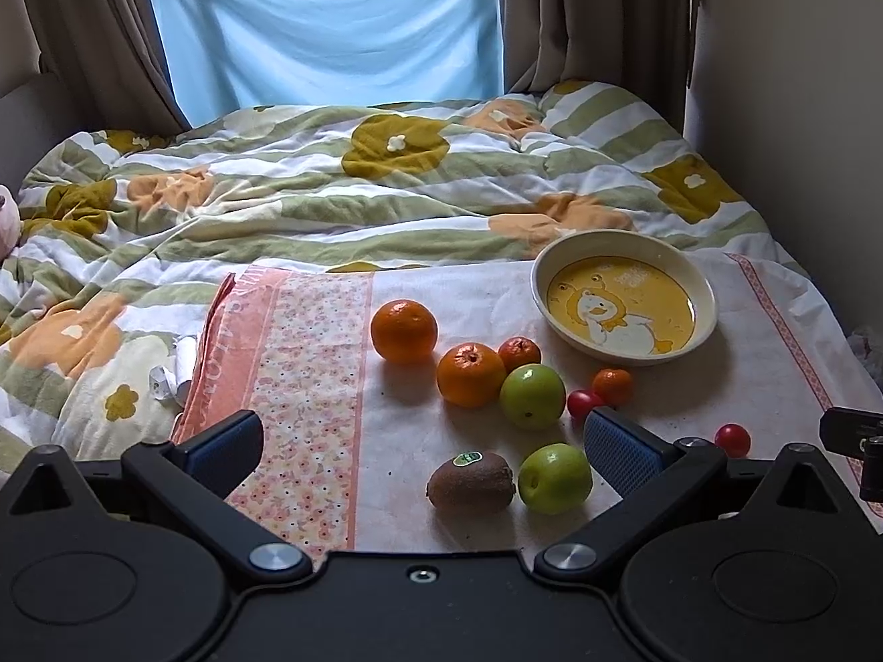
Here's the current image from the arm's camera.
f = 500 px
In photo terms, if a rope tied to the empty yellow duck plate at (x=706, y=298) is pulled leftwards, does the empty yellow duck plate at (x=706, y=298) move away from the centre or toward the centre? toward the centre
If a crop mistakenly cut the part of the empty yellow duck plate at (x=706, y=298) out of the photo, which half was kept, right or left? left
